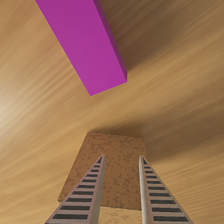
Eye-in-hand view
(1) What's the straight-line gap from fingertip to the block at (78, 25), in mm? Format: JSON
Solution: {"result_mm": 96}
